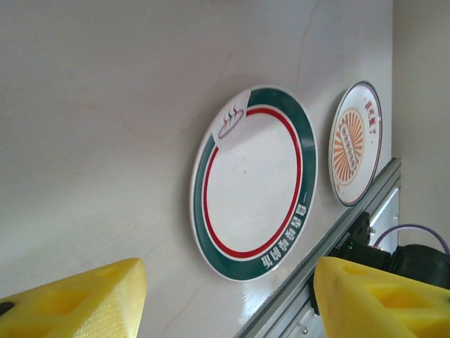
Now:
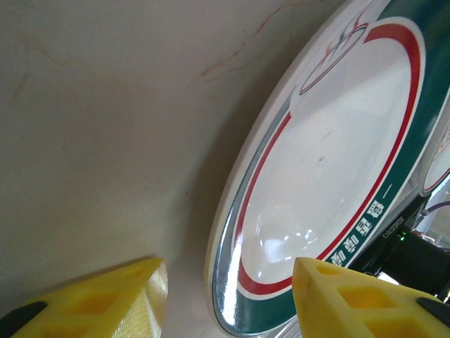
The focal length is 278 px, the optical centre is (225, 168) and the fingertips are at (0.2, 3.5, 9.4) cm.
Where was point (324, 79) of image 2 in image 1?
[231, 132]
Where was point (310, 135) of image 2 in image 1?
[234, 158]
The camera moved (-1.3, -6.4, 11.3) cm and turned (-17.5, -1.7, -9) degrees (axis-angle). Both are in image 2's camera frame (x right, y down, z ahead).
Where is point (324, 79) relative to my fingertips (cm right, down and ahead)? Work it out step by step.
In image 1: (231, 132)
Lens distortion: small
Corrected for the turn = (231, 132) rotated by (17.5, 1.7, 9) degrees = (253, 42)
Parallax in x = 253 − 324 = -71 px
Pixels from centre = 253 − 225 = 28 px
Depth = (focal length × move right − pixels from centre × move ahead) / parallax = (278 × (-1.3) − 28 × 11.3) / (-71) = (-361.4 − 316.4) / (-71) = -677.8 / (-71) = 9.5 cm
Right of the camera = (x − centre x) × depth / focal length = (324 − 225) × 9.5 / 278 = 3.4 cm
Down from the camera = (y − centre y) × depth / focal length = (79 − 168) × 9.5 / 278 = -3.0 cm
Offset = (right, down, depth) − fingertips = (3.4, -3.0, 9.5) − (0.2, 3.5, 9.4) = (3.2, -6.5, 0.1) cm
Between the fingers? no
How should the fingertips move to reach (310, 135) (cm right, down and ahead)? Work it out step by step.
In image 1: (234, 158)
Lens distortion: small
Corrected for the turn = (234, 158) rotated by (17.5, 1.7, 9) degrees = (252, 72)
Parallax in y = 72 − 135 = -63 px
Pixels from centre = 72 − 168 = -96 px
Depth = (focal length × move down − pixels from centre × move ahead) / parallax = (278 × (-6.4) − (-96) × 11.3) / (-63) = (-1779.2 − (-1084.8)) / (-63) = -694.4 / (-63) = 11.0 cm
Right of the camera = (x − centre x) × depth / focal length = (310 − 225) × 11.0 / 278 = 3.4 cm
Down from the camera = (y − centre y) × depth / focal length = (135 − 168) × 11.0 / 278 = -1.3 cm
Offset = (right, down, depth) − fingertips = (3.4, -1.3, 11.0) − (0.2, 3.5, 9.4) = (3.2, -4.8, 1.6) cm
Between the fingers? no
